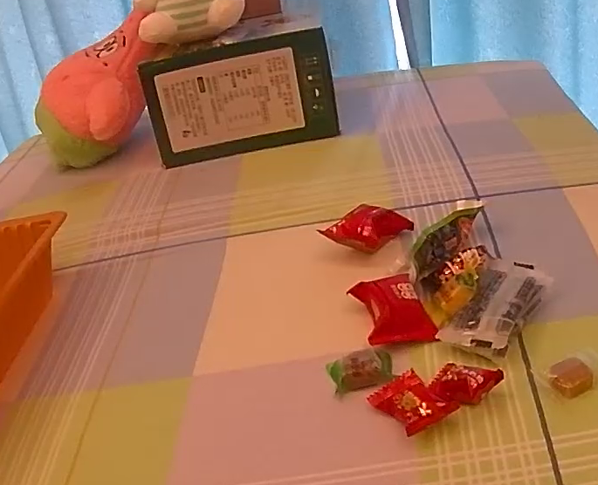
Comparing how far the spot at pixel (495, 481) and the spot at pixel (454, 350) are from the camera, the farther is the spot at pixel (454, 350).
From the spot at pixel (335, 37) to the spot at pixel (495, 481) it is 757 mm.
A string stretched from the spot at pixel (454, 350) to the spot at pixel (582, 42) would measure 684 mm.
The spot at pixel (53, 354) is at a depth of 494 mm.
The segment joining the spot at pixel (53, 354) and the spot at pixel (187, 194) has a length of 239 mm.
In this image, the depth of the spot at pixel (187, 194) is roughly 675 mm.
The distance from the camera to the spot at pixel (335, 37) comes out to 937 mm.
